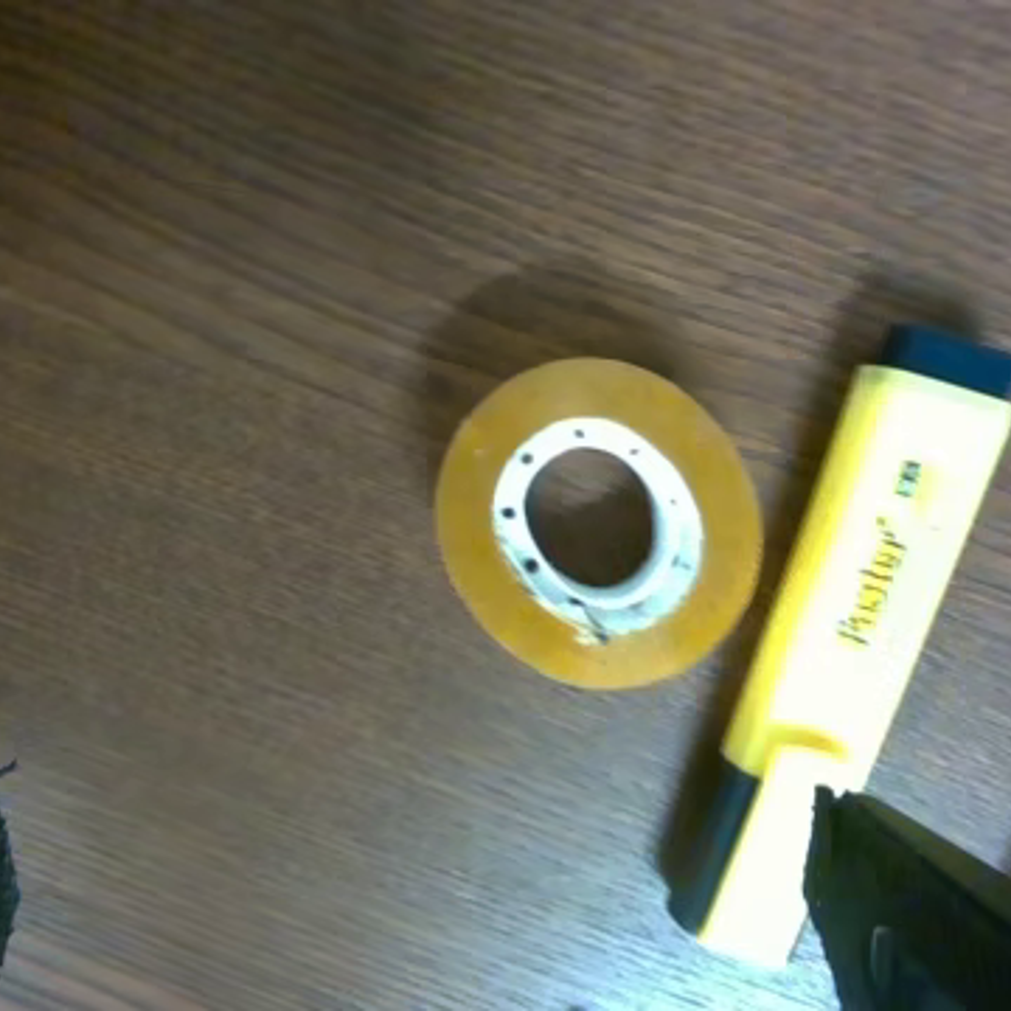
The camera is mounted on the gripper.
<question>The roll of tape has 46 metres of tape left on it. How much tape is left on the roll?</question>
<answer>46 metres</answer>
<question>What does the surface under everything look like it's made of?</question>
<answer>Dark brown wood</answer>
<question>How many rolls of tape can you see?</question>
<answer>One</answer>
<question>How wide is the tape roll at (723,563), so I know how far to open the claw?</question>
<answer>~5.9 cm</answer>
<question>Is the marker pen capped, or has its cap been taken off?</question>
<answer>The marker pen has its cap on.</answer>
